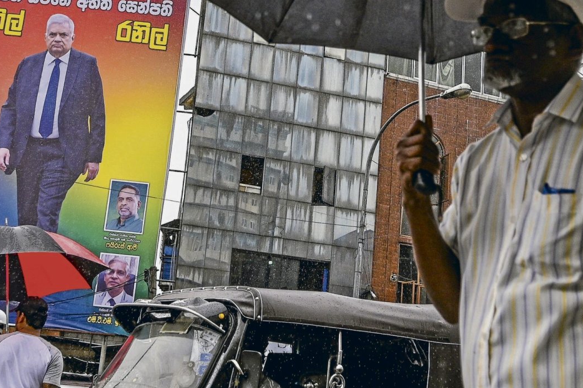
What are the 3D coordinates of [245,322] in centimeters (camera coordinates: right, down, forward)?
(-24, 68, 596)

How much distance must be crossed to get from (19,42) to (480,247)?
31.6 m

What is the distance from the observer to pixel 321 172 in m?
36.0

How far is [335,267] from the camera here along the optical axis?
3543 centimetres

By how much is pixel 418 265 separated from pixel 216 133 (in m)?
32.5

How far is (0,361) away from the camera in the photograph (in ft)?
24.6

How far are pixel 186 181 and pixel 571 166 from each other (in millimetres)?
32278

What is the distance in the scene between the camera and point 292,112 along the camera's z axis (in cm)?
3594

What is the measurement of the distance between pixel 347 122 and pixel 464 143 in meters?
4.23

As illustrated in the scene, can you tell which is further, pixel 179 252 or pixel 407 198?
pixel 179 252

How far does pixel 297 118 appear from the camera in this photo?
118 ft

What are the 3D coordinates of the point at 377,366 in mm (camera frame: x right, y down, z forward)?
(499, 1001, 6457)

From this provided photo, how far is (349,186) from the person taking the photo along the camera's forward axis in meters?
36.1

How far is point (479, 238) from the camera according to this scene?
2496 mm

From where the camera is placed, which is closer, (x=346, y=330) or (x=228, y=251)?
(x=346, y=330)

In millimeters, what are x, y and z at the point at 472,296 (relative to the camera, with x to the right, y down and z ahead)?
(402, 228, 2447)

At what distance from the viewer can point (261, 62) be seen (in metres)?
35.8

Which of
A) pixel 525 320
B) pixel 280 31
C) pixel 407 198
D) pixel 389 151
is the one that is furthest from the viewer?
pixel 389 151

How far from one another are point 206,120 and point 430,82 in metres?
7.46

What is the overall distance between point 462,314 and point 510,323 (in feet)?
0.84

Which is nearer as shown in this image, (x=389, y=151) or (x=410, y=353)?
(x=410, y=353)

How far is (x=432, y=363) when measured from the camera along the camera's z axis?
654cm

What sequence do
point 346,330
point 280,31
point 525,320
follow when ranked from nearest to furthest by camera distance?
point 525,320 < point 280,31 < point 346,330
